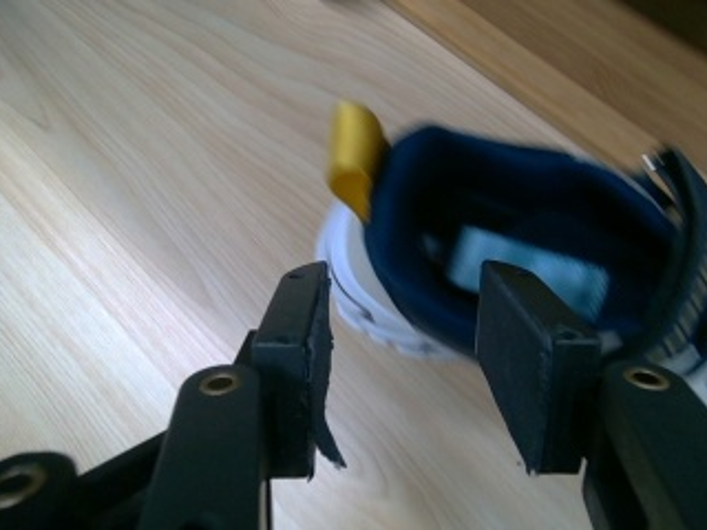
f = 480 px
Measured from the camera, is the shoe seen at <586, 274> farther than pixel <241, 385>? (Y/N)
Y
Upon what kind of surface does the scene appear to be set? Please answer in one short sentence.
The scene is set on a light surface with a wood-grain pattern.
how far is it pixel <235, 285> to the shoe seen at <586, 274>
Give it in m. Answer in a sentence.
I'd say 0.158 m.
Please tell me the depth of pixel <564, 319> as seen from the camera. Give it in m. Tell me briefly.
0.076 m or so.
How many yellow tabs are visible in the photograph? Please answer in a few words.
One yellow tab.
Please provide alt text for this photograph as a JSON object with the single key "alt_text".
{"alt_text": "A dark blue and white shoe with a yellow heel tab, seen from above between two black gripper jaws."}
